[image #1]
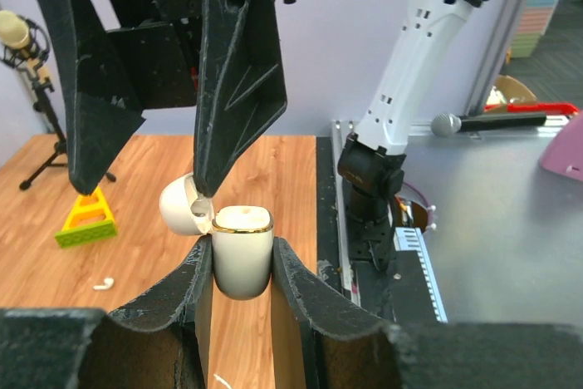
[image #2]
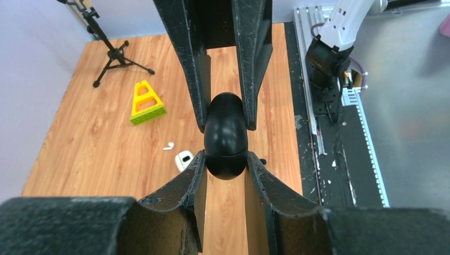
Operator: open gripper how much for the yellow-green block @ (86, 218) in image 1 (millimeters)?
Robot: 98 millimetres
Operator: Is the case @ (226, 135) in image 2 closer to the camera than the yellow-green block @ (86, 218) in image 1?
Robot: yes
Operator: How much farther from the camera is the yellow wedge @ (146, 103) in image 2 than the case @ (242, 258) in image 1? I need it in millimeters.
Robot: 538 millimetres
